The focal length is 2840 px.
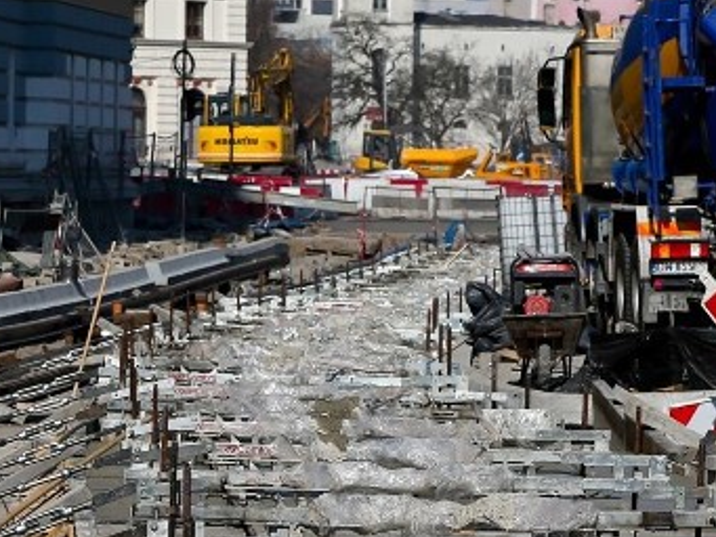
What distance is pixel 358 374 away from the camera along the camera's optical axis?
20.0m

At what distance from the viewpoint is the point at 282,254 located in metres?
43.0

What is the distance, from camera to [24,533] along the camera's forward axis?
12.4 metres

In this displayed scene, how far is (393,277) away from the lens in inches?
1512

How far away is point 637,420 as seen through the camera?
1693cm

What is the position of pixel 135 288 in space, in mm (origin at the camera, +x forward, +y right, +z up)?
(32451, -2538, -228)

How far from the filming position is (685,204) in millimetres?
24944

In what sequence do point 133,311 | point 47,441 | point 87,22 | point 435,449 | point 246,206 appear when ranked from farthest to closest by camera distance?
point 246,206 > point 87,22 > point 133,311 > point 47,441 > point 435,449

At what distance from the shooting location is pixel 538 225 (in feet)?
122

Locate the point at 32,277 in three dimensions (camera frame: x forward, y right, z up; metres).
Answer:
(36.57, -4.18, -0.12)

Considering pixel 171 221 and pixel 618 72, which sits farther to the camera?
pixel 171 221

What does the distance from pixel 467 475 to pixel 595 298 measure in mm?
15662

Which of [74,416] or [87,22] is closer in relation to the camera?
[74,416]

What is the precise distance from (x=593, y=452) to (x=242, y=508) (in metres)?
2.46

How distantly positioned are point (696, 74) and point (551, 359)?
298 centimetres

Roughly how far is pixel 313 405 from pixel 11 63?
3362 cm

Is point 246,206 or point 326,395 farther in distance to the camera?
point 246,206

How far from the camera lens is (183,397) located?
1731 centimetres

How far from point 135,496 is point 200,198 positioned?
52.6 meters

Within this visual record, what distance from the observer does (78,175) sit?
2077 inches

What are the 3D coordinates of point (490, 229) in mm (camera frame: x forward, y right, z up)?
(62894, 2928, 859)

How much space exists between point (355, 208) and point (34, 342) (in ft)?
149

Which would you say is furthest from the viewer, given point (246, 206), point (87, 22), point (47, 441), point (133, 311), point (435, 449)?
point (246, 206)
